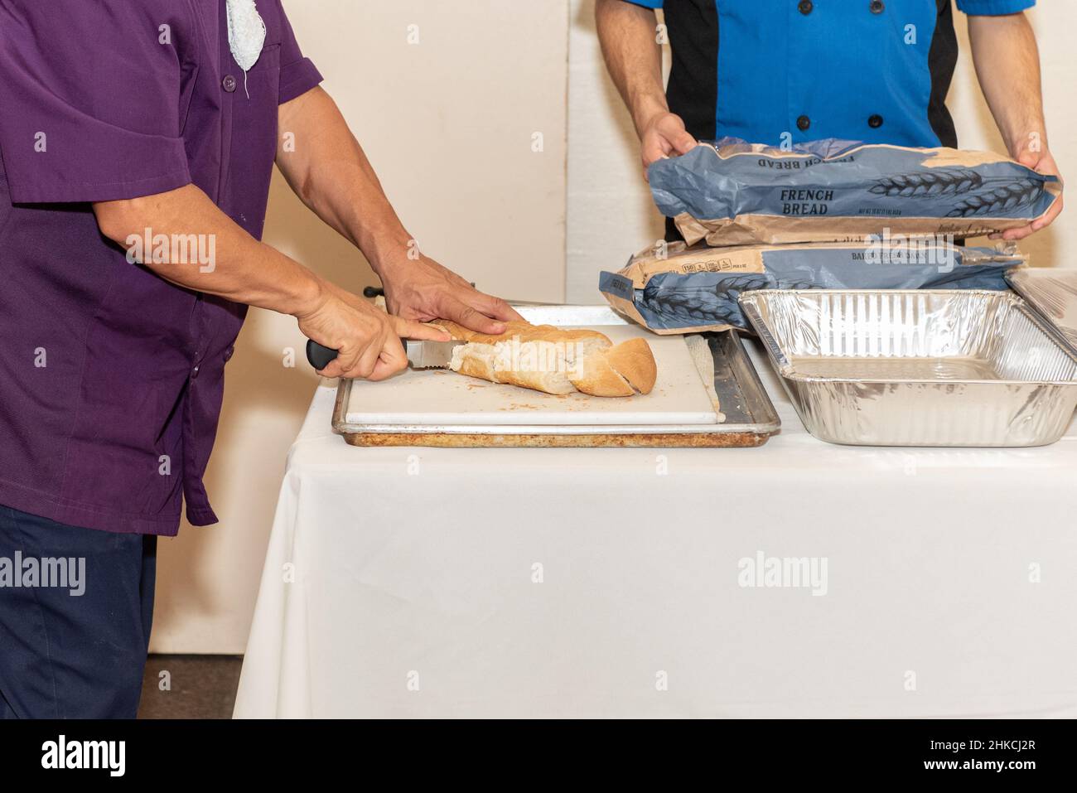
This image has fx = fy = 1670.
(1) the serrated bread knife @ (410, 347), width
Answer in m.
Solution: 0.03 m.
(2) Let me know the length of the white cutting board @ (537, 406). Answer in m.
Solution: 0.37 m.
